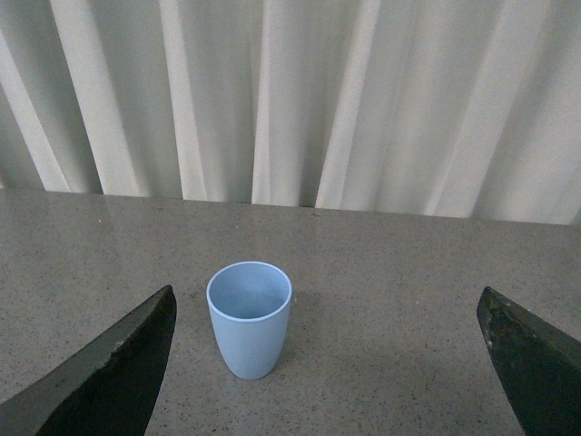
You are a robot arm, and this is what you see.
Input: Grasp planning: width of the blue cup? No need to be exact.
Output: It's about 0.07 meters across.
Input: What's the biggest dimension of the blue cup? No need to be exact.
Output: 0.12 meters end to end.
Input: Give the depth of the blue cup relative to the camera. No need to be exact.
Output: I'd say 0.39 meters.
